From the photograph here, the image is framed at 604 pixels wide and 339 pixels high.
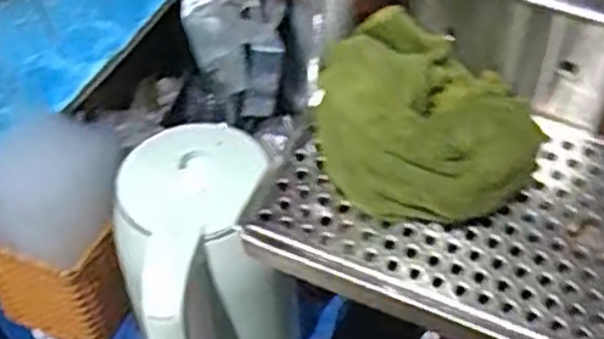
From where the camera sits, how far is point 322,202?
0.491m

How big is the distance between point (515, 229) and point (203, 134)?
13.05 inches

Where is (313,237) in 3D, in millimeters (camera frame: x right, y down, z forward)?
(7, 40, 472)

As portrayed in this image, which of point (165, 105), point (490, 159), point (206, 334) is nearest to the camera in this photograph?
point (490, 159)

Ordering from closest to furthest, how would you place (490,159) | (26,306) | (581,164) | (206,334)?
(490,159)
(581,164)
(206,334)
(26,306)

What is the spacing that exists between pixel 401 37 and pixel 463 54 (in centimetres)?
4.1

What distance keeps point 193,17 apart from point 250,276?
1.062 feet

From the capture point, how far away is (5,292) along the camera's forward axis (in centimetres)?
82.9

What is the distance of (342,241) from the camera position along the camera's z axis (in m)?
0.470

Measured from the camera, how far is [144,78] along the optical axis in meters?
0.960

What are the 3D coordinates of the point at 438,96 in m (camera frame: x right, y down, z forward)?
(0.083, -0.044, 0.484)

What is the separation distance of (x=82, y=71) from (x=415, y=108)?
565 mm

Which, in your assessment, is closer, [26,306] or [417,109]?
[417,109]

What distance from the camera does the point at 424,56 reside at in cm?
49.1

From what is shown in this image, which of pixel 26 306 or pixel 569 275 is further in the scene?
pixel 26 306

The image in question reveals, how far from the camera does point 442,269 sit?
1.498ft

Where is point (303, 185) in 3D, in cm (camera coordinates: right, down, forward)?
(0.1, 1.0, 49.9)

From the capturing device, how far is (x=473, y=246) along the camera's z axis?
18.13 inches

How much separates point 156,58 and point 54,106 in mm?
138

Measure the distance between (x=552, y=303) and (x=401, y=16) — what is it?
7.86 inches

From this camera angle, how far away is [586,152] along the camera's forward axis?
498 mm

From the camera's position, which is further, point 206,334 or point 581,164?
point 206,334

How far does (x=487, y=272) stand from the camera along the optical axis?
1.482 ft
